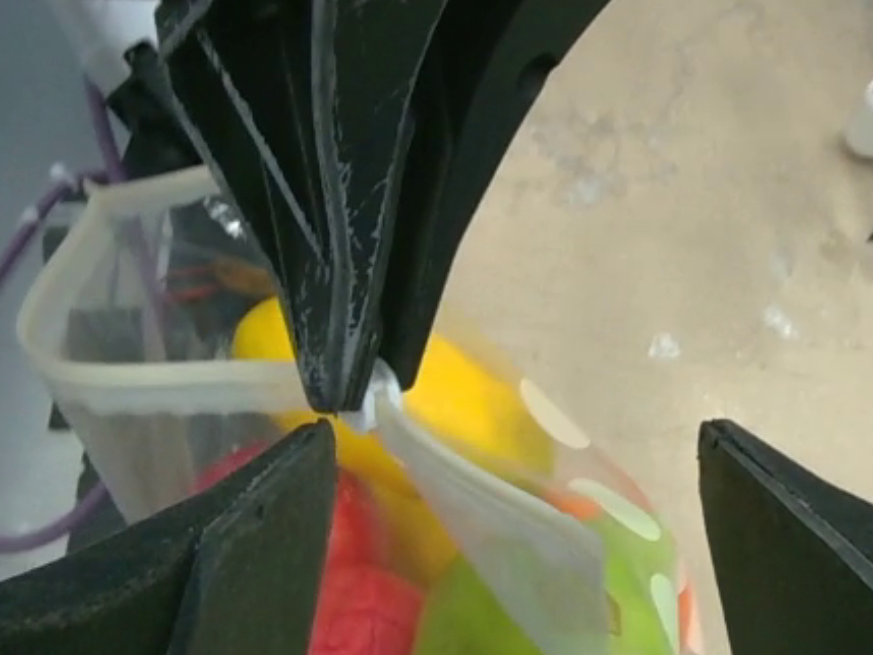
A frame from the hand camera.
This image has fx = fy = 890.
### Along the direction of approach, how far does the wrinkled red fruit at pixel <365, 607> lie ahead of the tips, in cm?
1.6 cm

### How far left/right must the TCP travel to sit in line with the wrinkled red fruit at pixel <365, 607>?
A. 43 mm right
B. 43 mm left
B.

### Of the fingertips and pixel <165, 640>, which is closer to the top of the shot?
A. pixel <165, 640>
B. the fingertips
B.

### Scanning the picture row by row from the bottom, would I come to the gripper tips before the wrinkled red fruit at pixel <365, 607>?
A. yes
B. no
B.

